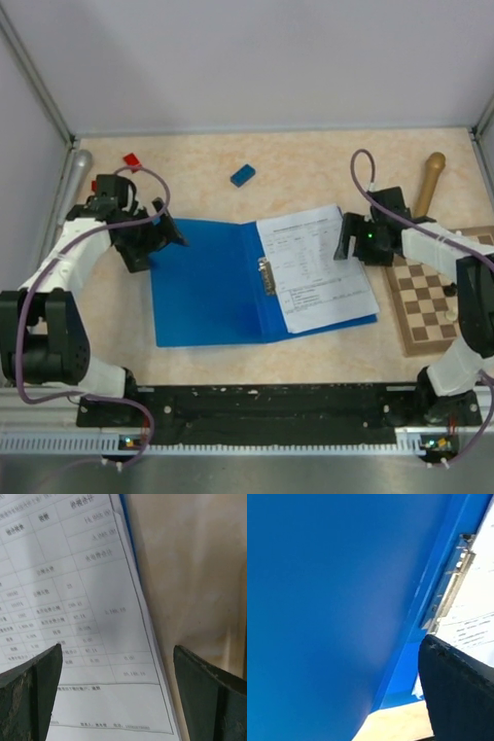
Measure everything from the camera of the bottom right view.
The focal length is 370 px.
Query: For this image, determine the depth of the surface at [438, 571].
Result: around 0.329 metres
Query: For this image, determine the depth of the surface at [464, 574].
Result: around 0.343 metres
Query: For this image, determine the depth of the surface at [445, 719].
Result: around 0.127 metres
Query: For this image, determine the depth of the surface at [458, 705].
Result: around 0.116 metres
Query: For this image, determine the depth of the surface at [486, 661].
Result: around 0.506 metres
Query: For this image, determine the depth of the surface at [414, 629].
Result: around 0.361 metres
